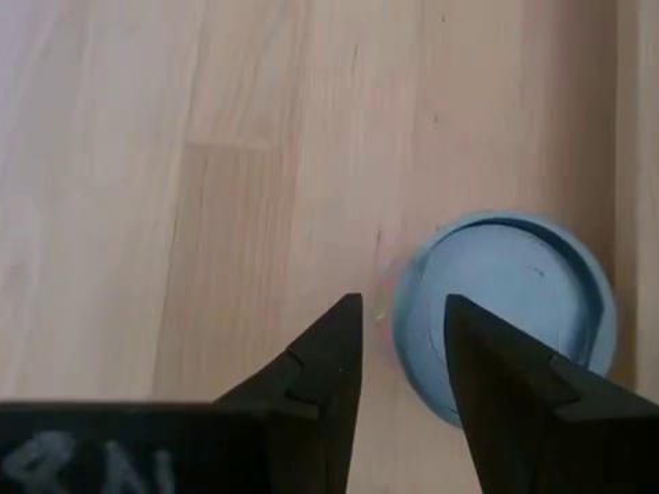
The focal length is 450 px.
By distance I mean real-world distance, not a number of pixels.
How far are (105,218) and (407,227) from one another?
114mm

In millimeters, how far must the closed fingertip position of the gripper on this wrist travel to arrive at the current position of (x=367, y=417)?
66

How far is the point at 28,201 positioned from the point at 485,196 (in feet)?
0.575

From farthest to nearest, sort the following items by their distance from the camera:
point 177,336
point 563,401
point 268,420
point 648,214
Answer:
point 177,336 → point 648,214 → point 563,401 → point 268,420

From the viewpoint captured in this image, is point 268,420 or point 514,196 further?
point 514,196

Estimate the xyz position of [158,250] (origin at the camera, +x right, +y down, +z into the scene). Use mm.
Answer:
(-63, 1, 168)

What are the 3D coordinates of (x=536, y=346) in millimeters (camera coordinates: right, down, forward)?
(36, 17, 74)

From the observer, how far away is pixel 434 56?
186mm

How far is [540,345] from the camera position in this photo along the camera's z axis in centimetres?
7.5

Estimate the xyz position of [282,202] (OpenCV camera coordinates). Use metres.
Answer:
(-0.018, -0.017, 0.172)

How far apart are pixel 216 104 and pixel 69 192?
6.5 centimetres

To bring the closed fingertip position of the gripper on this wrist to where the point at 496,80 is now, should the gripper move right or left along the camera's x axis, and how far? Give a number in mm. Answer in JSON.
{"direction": "right", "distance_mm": 54}

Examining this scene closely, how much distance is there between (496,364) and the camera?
0.072 m

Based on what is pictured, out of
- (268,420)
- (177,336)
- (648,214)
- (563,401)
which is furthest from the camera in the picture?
(177,336)

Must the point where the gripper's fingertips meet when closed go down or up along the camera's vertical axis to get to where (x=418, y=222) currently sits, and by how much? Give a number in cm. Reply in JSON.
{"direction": "up", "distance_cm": 2.8}

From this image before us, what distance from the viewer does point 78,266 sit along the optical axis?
0.544 feet

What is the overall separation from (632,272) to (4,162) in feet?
0.740

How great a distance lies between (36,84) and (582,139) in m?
0.224

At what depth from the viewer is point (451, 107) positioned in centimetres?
18.1

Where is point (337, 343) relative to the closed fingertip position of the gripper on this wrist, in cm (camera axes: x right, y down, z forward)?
(-1.6, -0.2, -3.2)

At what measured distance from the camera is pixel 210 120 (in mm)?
179

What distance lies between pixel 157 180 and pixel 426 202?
0.105m

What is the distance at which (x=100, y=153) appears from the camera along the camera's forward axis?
17.5 cm

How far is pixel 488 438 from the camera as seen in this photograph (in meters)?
0.076

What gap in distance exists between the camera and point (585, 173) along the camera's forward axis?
0.177 meters

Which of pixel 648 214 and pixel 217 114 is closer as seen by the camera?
pixel 648 214

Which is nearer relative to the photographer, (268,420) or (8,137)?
(268,420)
